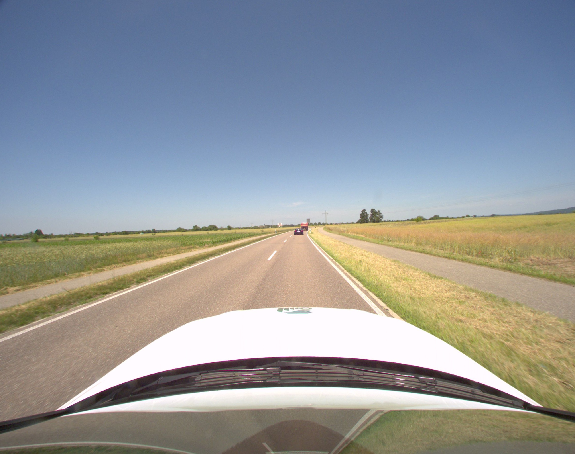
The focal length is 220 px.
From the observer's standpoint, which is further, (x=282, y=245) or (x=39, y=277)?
(x=282, y=245)

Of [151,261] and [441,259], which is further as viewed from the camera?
[151,261]

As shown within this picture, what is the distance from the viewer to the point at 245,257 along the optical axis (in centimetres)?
1088

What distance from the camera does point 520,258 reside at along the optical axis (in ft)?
32.1

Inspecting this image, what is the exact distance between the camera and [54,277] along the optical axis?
1019 cm

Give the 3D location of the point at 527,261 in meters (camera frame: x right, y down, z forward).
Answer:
(10.33, 1.56, 9.42)

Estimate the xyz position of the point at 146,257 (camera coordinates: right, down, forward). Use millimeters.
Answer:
(-11163, 2392, 16578)

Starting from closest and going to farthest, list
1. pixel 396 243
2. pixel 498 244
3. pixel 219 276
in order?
pixel 219 276 → pixel 498 244 → pixel 396 243

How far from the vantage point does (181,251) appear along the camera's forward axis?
19.8 metres

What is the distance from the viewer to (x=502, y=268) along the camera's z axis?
26.6 ft

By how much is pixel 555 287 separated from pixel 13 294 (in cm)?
1719

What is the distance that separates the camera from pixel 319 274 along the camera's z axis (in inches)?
270

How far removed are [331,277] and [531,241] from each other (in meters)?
11.0

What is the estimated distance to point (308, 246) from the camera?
1699cm

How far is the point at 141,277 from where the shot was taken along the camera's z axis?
22.1 ft

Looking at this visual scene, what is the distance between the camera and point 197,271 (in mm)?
7571

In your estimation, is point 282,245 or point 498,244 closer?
point 498,244

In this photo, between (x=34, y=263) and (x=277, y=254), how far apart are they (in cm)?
1108

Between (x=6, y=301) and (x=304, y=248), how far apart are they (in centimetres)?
1285

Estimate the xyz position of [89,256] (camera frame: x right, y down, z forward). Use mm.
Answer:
(-11620, 1772, 12390)

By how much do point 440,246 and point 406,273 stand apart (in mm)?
9425

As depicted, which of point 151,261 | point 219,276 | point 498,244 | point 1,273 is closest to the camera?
point 219,276

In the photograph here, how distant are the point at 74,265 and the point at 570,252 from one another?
25391mm
